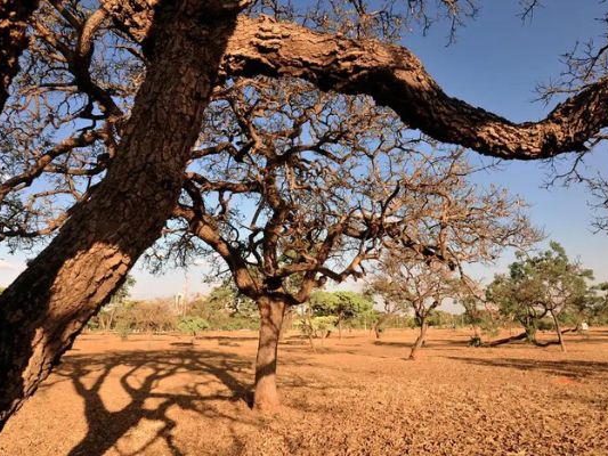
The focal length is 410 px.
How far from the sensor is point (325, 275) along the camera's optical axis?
9.50 m

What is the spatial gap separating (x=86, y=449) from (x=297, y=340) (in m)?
34.9

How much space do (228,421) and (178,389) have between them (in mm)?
3456

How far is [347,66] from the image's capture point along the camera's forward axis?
2316mm

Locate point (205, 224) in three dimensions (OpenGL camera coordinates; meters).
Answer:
(-2.08, 0.09, -8.70)

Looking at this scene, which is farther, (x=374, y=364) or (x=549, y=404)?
(x=374, y=364)

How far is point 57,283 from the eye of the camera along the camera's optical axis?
5.68ft

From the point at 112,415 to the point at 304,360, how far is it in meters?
11.4

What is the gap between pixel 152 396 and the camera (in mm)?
10539

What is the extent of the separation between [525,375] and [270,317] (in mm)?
10530

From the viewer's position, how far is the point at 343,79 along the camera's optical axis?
2363mm

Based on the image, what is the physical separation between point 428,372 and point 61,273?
15963 mm

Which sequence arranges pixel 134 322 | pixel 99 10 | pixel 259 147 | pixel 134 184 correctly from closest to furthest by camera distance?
pixel 134 184 < pixel 99 10 < pixel 259 147 < pixel 134 322

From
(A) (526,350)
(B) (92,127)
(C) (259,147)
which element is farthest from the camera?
(A) (526,350)

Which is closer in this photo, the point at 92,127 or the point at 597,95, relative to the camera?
the point at 597,95

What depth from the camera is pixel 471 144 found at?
2342 mm

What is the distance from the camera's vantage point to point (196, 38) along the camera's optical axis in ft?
6.60

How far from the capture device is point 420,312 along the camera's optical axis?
22.2 metres

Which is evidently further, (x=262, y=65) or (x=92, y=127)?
(x=92, y=127)

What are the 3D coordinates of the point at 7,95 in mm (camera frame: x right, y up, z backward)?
(-1032, 463, -1434)

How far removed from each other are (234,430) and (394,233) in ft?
16.4

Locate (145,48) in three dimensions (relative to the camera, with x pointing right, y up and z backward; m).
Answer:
(-0.94, 1.07, -2.43)

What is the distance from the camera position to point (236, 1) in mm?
2042
